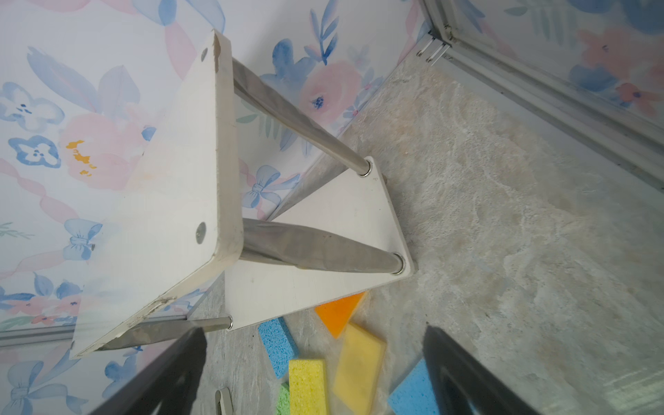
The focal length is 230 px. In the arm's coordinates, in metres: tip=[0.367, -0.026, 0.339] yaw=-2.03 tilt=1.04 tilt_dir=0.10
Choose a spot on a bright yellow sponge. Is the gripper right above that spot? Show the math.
Bright yellow sponge: pixel (307, 392)
Spot straight below the gripper: (469, 310)
Offset right in the image ≈ -0.290 m
Offset up in the image ≈ -0.141 m
Image right, in the arm's axes = (cos(yaw), sin(yaw)) = (cos(-2.03), sin(-2.03)) = (-0.443, -0.896)
Image up, in the arm's axes = (-sin(yaw), cos(yaw)) = (0.896, -0.443)
Move = offset right × image right + offset up × image up = -0.290 × (-0.443, -0.896) + (-0.141) × (0.896, -0.443) = (0.002, 0.322) m
Target = tip + move = (0.367, -0.026) + (0.002, 0.322) = (0.369, 0.296) m
Length of the move = √(0.002² + 0.322²) = 0.322 m
Lined up (within 0.02 m)? 0.322 ≥ 0.02, so no
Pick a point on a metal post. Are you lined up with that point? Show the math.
Metal post: pixel (282, 244)
Spot straight below the gripper: (469, 310)
Offset right in the image ≈ -0.063 m
Offset up in the image ≈ 0.051 m
Image right, in the arm's axes = (cos(yaw), sin(yaw)) = (cos(-2.03), sin(-2.03)) = (-0.443, -0.896)
Image up, in the arm's axes = (-sin(yaw), cos(yaw)) = (0.896, -0.443)
Move = offset right × image right + offset up × image up = -0.063 × (-0.443, -0.896) + 0.051 × (0.896, -0.443) = (0.074, 0.034) m
Target = tip + move = (0.367, -0.026) + (0.074, 0.034) = (0.441, 0.008) m
Length of the move = √(0.074² + 0.034²) = 0.081 m
Lined up (within 0.02 m)? 0.081 ≥ 0.02, so no
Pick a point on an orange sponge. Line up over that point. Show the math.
Orange sponge: pixel (335, 313)
Spot straight below the gripper: (469, 310)
Offset right in the image ≈ -0.220 m
Offset up in the image ≈ -0.009 m
Image right, in the arm's axes = (cos(yaw), sin(yaw)) = (cos(-2.03), sin(-2.03)) = (-0.443, -0.896)
Image up, in the arm's axes = (-sin(yaw), cos(yaw)) = (0.896, -0.443)
Move = offset right × image right + offset up × image up = -0.220 × (-0.443, -0.896) + (-0.009) × (0.896, -0.443) = (0.089, 0.201) m
Target = tip + move = (0.367, -0.026) + (0.089, 0.201) = (0.456, 0.175) m
Length of the move = √(0.089² + 0.201²) = 0.220 m
Lined up to begin with (within 0.02 m)? 0.220 ≥ 0.02, so no
